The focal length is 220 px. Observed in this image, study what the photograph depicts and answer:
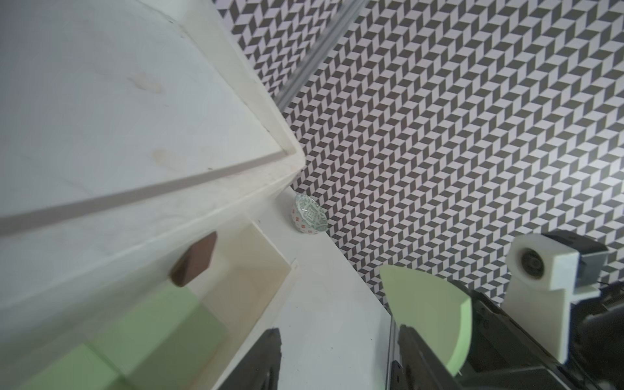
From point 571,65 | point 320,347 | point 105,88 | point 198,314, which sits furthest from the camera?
point 571,65

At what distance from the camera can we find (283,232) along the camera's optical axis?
0.544 m

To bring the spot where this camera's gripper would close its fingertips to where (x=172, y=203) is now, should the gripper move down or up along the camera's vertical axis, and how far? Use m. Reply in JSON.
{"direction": "up", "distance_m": 0.053}

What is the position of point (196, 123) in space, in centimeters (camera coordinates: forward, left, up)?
(14.6, 9.1, 5.4)

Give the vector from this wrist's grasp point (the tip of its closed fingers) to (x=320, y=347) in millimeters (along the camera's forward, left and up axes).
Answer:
(338, 23, -204)

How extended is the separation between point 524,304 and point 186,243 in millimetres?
244

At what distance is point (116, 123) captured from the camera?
10.3cm

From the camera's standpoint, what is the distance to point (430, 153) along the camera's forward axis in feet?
2.039

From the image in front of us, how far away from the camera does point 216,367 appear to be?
183 millimetres

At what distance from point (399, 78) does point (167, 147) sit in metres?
0.627

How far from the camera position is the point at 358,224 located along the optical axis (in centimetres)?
74.1

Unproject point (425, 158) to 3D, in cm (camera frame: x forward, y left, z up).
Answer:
(62.9, -27.2, 13.9)

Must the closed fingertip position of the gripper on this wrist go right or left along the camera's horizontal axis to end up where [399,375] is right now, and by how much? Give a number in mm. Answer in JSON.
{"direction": "right", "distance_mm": 27}

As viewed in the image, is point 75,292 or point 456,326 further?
point 456,326

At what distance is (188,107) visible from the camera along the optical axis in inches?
5.87

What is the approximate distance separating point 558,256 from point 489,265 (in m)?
0.634

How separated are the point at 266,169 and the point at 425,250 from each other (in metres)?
0.662

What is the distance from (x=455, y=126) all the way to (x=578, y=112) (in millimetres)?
253

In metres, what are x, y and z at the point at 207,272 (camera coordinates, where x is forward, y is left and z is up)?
(0.255, 0.145, -0.069)

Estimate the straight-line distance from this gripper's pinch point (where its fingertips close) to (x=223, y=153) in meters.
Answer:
0.127

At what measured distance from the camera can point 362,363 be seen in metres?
0.502

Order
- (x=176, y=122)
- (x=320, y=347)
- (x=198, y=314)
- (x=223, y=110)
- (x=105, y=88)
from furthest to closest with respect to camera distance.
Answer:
(x=320, y=347) → (x=198, y=314) → (x=223, y=110) → (x=176, y=122) → (x=105, y=88)

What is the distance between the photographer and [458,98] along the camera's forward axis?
1.865ft

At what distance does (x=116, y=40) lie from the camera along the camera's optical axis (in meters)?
0.133

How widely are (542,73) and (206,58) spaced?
697 mm

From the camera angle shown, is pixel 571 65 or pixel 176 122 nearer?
pixel 176 122
